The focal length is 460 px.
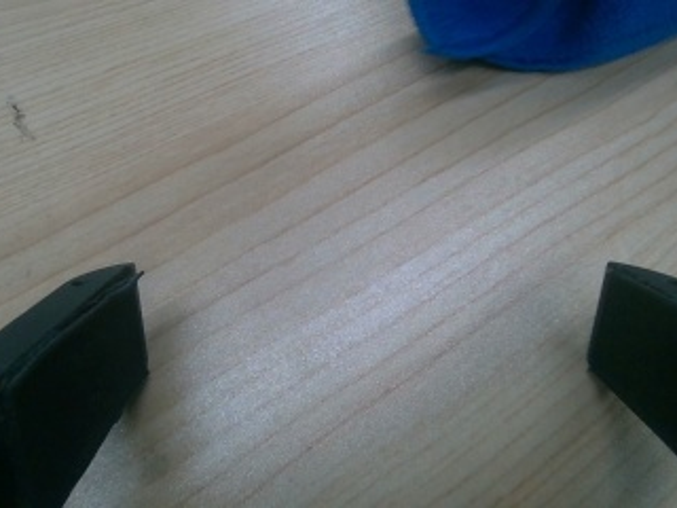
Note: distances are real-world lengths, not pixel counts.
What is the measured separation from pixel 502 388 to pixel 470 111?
0.075m

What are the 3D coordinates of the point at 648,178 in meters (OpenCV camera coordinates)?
(0.080, -0.019, 0.122)

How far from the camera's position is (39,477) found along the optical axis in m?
0.058

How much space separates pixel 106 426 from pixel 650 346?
8.7 cm

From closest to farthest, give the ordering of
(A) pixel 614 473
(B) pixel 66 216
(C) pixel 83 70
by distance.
1. (A) pixel 614 473
2. (B) pixel 66 216
3. (C) pixel 83 70

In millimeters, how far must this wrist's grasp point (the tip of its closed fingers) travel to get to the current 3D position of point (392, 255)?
12

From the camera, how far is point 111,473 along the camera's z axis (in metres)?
0.087

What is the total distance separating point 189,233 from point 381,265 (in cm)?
4.7

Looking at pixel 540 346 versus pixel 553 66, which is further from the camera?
pixel 553 66

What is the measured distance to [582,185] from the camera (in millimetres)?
120

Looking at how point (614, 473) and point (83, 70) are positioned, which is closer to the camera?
point (614, 473)

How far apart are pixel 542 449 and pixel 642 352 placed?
30 mm

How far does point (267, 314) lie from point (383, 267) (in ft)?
0.095

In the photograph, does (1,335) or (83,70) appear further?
(83,70)

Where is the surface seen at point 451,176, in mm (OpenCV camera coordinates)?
(29, -20, 120)

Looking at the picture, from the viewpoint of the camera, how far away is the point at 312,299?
104 mm

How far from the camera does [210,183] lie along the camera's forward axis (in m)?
0.117

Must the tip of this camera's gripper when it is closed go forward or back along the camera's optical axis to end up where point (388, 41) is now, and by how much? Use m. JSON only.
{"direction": "forward", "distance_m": 0.027}

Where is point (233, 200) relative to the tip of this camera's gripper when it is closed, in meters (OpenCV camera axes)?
(-0.031, -0.021, 0.001)

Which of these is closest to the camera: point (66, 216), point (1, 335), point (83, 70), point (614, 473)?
point (1, 335)

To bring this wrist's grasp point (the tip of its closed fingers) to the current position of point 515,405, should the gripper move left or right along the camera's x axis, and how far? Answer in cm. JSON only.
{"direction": "right", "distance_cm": 3.2}

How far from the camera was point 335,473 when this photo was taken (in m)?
0.089

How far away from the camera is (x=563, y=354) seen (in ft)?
0.330

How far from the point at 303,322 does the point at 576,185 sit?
0.078m

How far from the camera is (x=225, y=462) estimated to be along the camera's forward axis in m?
0.089

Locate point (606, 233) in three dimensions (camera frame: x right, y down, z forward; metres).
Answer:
(0.065, -0.005, 0.114)

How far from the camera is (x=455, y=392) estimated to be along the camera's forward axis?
96mm
